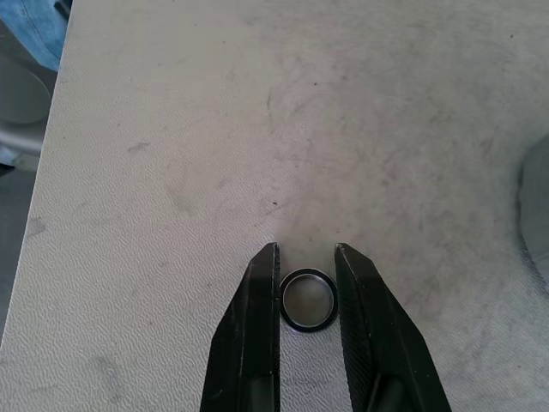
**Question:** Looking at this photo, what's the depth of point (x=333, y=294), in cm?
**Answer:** 9.7 centimeters

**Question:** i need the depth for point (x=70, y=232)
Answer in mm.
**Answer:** 103 millimeters

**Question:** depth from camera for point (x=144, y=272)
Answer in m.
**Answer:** 0.099 meters

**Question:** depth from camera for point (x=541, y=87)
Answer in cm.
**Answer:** 13.1 centimeters

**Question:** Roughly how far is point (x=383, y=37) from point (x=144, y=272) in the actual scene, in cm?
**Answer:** 12.9 centimeters

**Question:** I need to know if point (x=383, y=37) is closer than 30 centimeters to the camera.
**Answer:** yes

